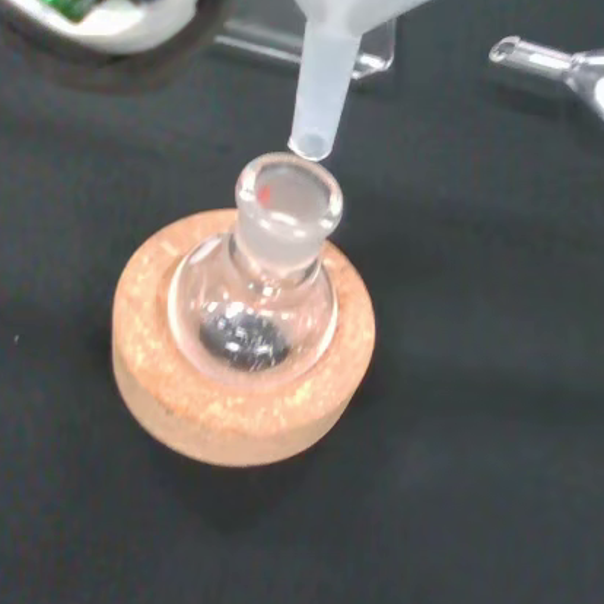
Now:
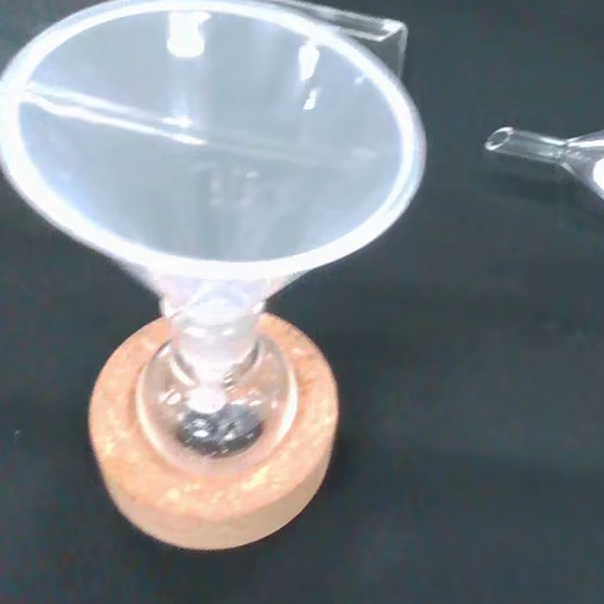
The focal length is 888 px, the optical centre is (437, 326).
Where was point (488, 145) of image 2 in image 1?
[492, 55]
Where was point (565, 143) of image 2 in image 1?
[571, 59]
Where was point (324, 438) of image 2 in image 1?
[365, 354]
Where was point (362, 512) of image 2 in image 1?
[390, 430]
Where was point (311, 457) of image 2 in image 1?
[354, 373]
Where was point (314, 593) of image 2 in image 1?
[348, 511]
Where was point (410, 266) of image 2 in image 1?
[421, 178]
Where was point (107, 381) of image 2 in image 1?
[129, 287]
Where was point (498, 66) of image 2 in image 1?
out of view
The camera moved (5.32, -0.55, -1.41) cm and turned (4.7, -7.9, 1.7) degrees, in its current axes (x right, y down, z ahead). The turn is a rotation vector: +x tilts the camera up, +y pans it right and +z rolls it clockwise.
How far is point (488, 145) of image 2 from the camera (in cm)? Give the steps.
Same point in image 1: (492, 55)
Lens distortion: small
Without the rotation = (492, 55) rotated by (-4.7, 7.9, -1.7) degrees = (607, 126)
Shift in x = 607 - 488 = 119 px
Pixels from centre = 607 - 437 = 170 px
Depth = (focal length · move right - pixels from centre · move ahead) / shift = (888 · 5.32 - 170 · (-1.41)) / 119 = (4724.16 - (-239.7)) / 119 = 4963.86 / 119 = 41.7 cm
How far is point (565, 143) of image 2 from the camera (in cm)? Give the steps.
Same point in image 1: (571, 59)
Lens distortion: small
Without the rotation = (571, 59) rotated by (-4.7, 7.9, -1.7) degrees = (688, 124)
Shift in x = 688 - 565 = 123 px
Pixels from centre = 688 - 437 = 251 px
Depth = (focal length · move right - pixels from centre · move ahead) / shift = (888 · 5.32 - 251 · (-1.41)) / 123 = (4724.16 - (-353.91)) / 123 = 5078.07 / 123 = 41.3 cm
